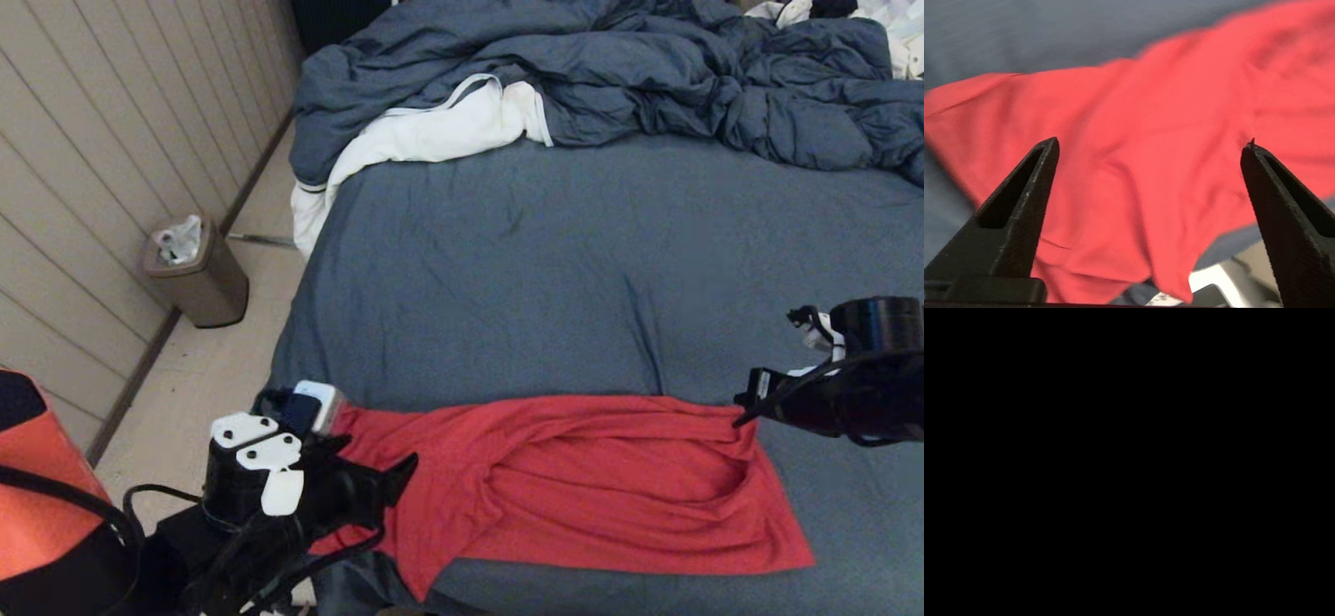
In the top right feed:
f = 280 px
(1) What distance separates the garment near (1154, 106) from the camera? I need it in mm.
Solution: Estimated at 220 mm.
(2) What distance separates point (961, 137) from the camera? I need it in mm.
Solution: I'd say 185 mm.
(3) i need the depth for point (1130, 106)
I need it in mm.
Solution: Its depth is about 215 mm.
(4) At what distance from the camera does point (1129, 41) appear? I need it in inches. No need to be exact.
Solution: I'd say 10 in.
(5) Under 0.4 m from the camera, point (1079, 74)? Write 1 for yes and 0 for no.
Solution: 1
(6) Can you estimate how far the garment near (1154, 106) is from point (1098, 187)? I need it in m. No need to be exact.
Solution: Just about 0.08 m.
